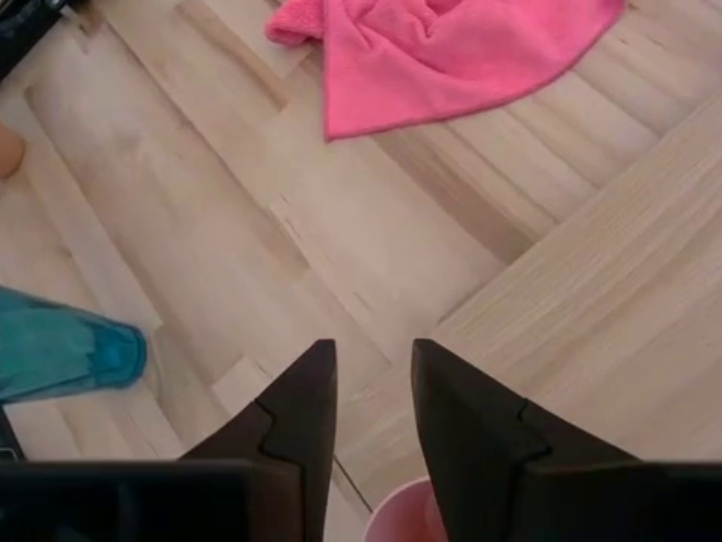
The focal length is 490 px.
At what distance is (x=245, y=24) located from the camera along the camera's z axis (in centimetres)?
49.2

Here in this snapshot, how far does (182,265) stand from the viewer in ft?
1.463

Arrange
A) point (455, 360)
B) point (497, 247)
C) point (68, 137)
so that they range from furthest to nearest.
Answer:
point (68, 137)
point (497, 247)
point (455, 360)

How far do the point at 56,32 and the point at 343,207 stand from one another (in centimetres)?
45.1

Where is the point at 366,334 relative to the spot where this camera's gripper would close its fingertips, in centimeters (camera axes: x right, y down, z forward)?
(-0.1, 3.1, 27.6)

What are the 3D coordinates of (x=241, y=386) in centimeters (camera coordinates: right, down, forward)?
(-10.1, 9.6, 40.3)

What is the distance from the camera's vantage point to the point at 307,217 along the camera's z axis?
0.423 meters

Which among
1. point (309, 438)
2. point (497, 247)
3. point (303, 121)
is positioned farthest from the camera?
point (303, 121)

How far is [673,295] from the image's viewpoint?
0.296 metres

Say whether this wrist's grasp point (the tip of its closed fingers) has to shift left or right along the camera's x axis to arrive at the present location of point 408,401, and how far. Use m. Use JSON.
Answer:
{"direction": "right", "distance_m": 0.026}

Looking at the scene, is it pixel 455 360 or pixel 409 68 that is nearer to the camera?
pixel 455 360

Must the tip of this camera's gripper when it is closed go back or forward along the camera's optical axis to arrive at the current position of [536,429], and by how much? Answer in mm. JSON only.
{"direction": "back", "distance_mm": 42}

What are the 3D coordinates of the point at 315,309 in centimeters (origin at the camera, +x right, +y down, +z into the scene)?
(-3.9, 3.2, 40.1)

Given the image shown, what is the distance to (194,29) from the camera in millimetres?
509

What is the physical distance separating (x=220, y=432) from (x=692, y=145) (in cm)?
35.0

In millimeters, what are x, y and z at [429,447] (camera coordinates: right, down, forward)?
(13, 34, 94)

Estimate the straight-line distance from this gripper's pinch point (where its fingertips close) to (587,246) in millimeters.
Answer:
250

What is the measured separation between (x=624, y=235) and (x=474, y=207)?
11.1 cm

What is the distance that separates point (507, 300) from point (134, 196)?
1.222ft

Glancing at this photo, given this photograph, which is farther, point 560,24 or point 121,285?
point 121,285

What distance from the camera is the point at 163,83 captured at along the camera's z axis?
50.4cm

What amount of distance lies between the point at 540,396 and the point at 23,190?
56.3 cm

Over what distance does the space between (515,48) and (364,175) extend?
153mm

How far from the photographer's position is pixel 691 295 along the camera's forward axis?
29.3cm

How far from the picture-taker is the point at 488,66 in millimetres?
397

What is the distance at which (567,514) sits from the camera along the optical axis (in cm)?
5.1

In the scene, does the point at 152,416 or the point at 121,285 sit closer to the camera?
the point at 152,416
